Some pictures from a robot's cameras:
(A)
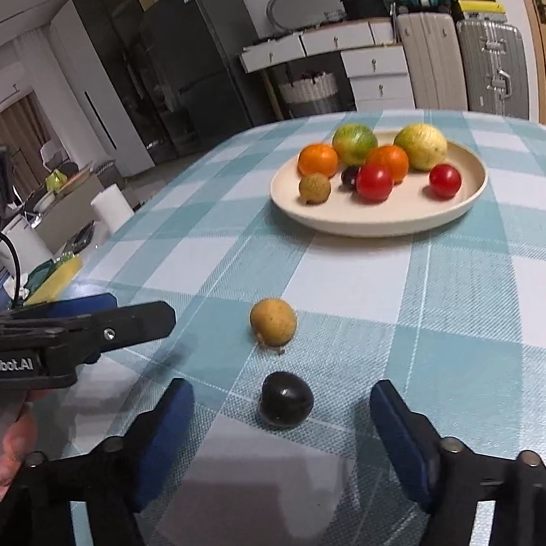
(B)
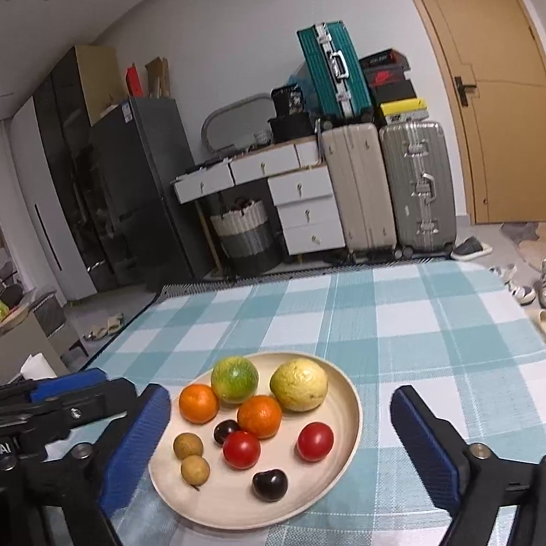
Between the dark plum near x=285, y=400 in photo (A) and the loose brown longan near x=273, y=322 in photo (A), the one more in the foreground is the dark plum.
